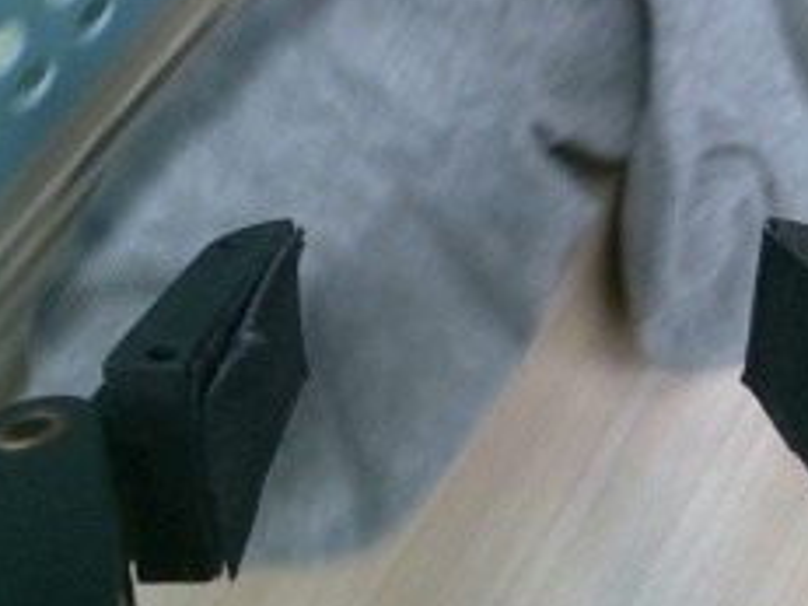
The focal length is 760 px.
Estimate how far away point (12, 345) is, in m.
0.14
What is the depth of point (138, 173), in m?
0.13
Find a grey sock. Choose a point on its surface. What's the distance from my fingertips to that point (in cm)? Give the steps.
Where the fingertips would meet: pixel (516, 275), depth ~ 11.4 cm
Grey sock: pixel (431, 57), depth ~ 15.6 cm
Ahead = object depth - fingertip depth = 15.6 - 11.4 = 4.2 cm
Right of the fingertips ~ -1.4 cm
Down from the fingertips ~ -4.2 cm
Straight-line distance = sqrt(ahead**2 + right**2 + down**2) = sqrt(4.2**2 + (-1.4)**2 + (-4.2)**2) = 6.1 cm
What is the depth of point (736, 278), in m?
0.16
